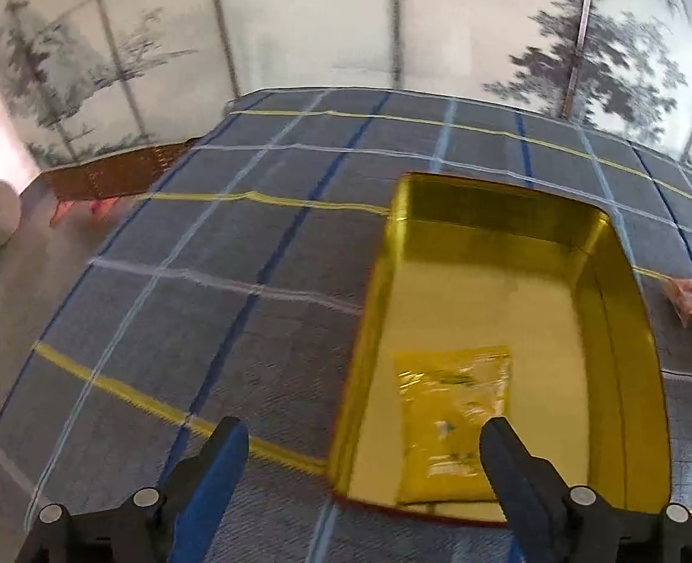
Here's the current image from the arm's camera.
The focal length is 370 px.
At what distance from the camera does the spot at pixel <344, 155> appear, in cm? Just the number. 39.1
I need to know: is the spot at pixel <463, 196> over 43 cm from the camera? No.
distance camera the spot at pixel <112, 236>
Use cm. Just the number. 34.1
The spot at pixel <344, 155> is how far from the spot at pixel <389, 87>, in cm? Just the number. 72.3
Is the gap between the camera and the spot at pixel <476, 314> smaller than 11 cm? No.
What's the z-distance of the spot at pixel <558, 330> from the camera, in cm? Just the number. 22.2
